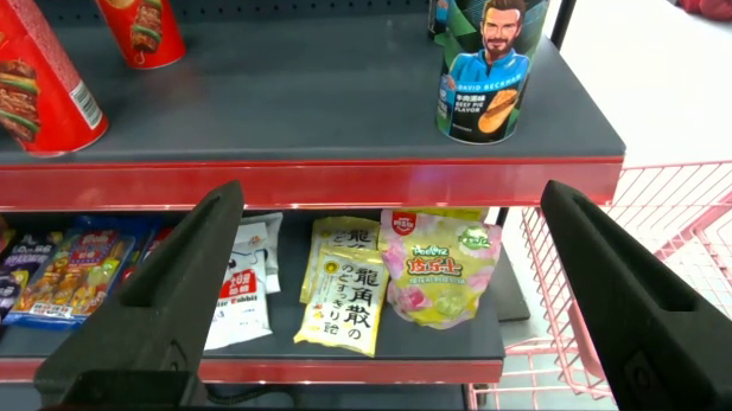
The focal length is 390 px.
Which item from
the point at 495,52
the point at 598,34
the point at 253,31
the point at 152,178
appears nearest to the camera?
the point at 495,52

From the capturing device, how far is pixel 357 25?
499 millimetres

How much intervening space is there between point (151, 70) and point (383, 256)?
0.399 metres

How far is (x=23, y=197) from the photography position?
323mm

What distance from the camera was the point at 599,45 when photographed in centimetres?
213.0

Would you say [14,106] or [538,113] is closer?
[14,106]

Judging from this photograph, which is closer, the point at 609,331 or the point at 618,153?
the point at 609,331

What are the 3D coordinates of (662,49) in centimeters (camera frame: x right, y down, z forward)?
(158.5, -83.9, 209.9)

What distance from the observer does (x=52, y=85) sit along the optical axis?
11.13 inches

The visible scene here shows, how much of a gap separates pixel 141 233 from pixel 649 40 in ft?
8.574

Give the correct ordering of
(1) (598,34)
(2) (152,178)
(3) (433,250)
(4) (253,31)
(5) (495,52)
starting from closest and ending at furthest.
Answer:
(5) (495,52) → (2) (152,178) → (4) (253,31) → (3) (433,250) → (1) (598,34)

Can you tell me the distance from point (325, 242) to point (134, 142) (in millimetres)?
471

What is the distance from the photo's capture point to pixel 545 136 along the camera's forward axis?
1.059 ft

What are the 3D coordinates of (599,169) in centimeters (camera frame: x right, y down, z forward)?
(18.9, -2.9, 31.8)

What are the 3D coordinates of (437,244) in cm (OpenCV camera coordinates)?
(10.8, 6.0, 59.5)

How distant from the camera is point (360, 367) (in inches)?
25.60

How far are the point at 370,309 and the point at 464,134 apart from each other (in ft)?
1.478

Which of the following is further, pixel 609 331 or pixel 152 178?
pixel 152 178

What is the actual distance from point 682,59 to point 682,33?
0.273 meters

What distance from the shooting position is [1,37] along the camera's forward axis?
254 mm

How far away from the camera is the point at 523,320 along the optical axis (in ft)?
3.327

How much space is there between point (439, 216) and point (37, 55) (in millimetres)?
478

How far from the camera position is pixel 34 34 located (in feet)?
0.872
